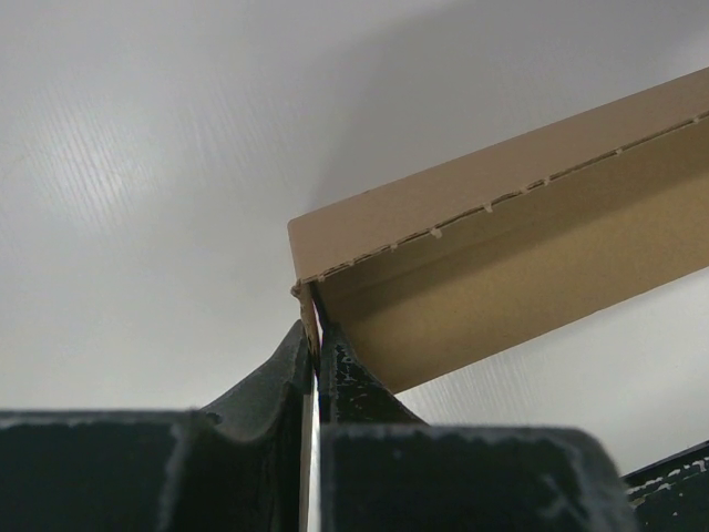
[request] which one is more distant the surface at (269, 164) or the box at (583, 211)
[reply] The surface at (269, 164) lies farther out.
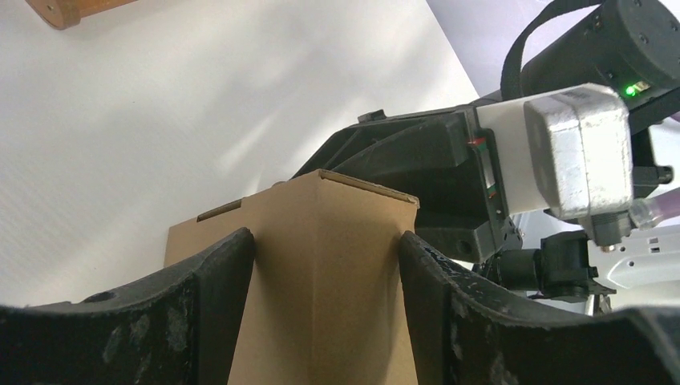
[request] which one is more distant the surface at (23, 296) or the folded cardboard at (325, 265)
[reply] The surface at (23, 296) lies farther out.
